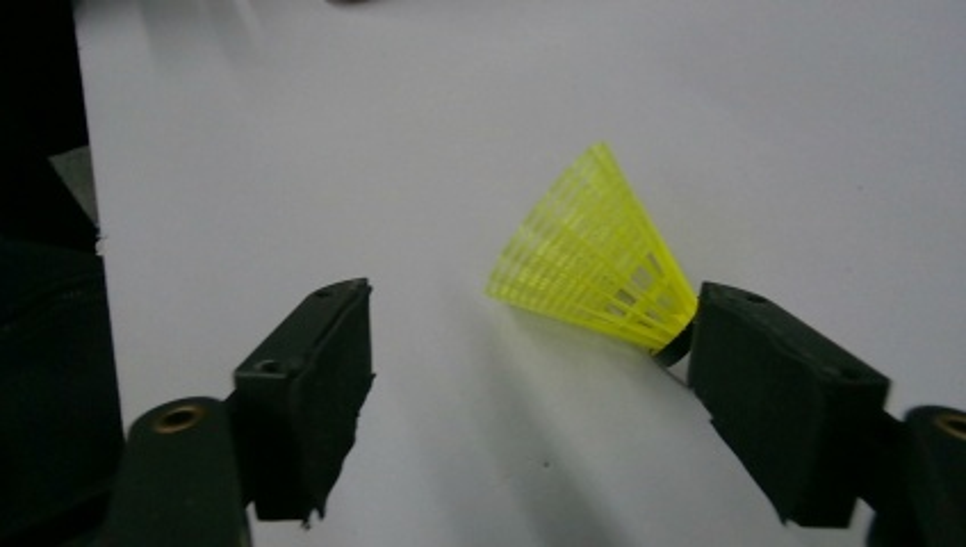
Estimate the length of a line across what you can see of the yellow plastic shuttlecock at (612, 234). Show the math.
Actual size ≈ 4.5 cm
Opposite edges: (583, 323), (629, 187)
Size in pixels = √((629 - 583)² + (323 - 187)²) = 144 px
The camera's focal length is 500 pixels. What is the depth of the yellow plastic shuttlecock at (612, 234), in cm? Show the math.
Depth = focal length × actual size / size in pixels = 500 × 4.5 / 144 = 15.6 cm
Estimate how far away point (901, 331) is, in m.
0.166
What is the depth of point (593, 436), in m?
0.158
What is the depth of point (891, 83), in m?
0.236
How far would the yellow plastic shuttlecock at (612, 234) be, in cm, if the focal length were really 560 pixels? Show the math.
Depth = focal length × actual size / size in pixels = 560 × 4.5 / 144 = 17.5 cm
